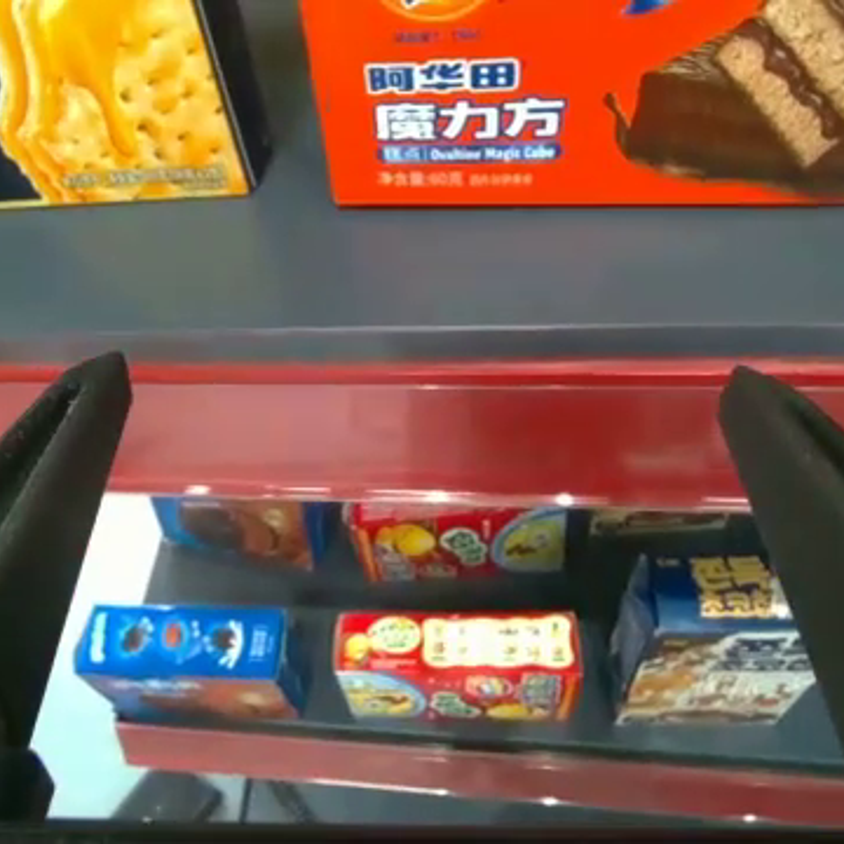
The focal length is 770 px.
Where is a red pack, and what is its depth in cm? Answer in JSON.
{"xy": [418, 540], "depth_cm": 54.3}
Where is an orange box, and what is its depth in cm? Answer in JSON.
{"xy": [500, 101], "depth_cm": 20.3}
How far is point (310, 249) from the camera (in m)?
0.224
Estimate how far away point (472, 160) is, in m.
0.217
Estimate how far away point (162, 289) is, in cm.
21.9
